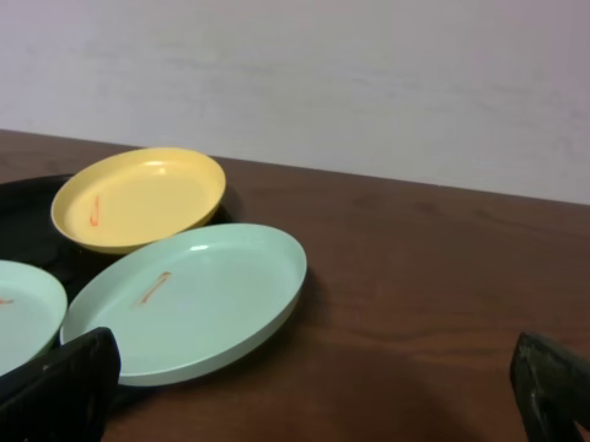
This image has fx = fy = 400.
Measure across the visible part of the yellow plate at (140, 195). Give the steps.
True size ≈ 17.3 cm
Opposite edges: (57, 227), (220, 167)
Apparent size = √((220 − 57)² + (227 − 167)²) = 174 px
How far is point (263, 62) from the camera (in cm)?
52.6
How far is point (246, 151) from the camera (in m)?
0.59
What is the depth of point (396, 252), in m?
0.43
